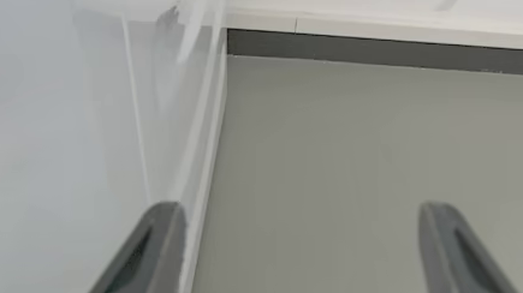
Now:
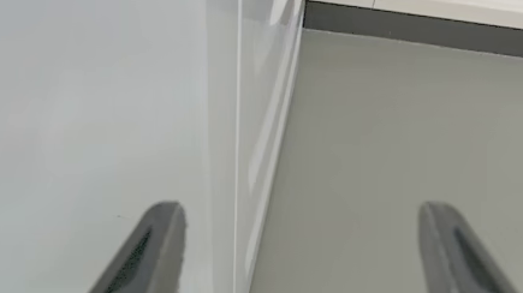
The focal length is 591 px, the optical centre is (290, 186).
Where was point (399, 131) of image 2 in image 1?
[326, 147]
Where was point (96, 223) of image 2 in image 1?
[18, 260]
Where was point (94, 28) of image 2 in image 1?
out of view
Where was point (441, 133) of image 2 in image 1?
[366, 146]
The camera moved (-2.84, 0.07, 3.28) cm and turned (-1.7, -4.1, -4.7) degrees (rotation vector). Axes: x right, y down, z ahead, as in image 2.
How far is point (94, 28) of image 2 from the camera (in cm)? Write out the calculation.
Same point in image 1: out of view, so can't triangulate
Depth by eye ≈ 19.4 cm
